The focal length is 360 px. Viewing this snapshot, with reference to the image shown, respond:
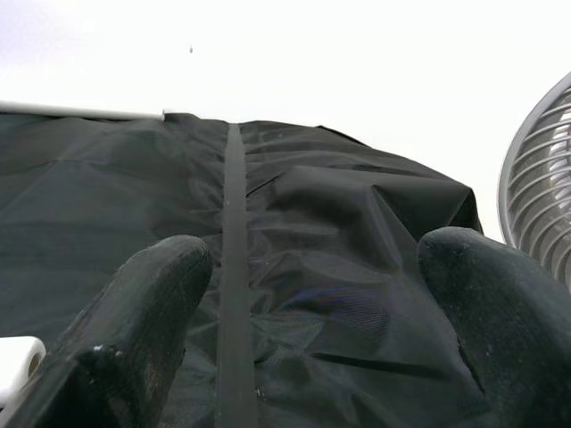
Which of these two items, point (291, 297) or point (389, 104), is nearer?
point (291, 297)

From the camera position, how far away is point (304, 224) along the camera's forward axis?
224 millimetres

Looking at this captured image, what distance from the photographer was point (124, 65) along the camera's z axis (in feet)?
1.735

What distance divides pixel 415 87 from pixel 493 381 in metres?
0.596

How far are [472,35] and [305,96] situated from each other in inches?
10.98

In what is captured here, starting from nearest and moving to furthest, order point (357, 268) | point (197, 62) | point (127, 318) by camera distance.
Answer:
point (127, 318)
point (357, 268)
point (197, 62)

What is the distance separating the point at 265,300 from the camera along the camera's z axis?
178 mm

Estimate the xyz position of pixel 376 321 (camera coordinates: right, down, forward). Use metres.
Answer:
(0.039, 0.049, 0.156)

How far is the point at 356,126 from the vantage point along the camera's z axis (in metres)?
0.608

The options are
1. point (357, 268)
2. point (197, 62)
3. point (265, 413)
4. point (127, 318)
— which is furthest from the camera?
point (197, 62)

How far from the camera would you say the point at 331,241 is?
0.673 ft

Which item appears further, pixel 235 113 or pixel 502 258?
pixel 235 113

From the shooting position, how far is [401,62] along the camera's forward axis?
0.574 meters

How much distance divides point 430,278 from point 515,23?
2.128 feet

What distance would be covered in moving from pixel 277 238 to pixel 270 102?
406 mm

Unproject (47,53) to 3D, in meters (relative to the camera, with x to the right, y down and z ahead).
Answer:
(-0.335, -0.220, 0.508)

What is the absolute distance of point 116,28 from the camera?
0.509 meters

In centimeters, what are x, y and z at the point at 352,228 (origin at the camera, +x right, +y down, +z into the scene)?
(3.8, 1.1, 20.4)

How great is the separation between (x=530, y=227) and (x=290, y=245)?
0.652 feet

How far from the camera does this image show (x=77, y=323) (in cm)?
6.1

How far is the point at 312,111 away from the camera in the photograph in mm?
589

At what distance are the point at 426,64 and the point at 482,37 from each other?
0.310ft

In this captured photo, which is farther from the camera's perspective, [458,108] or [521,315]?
[458,108]
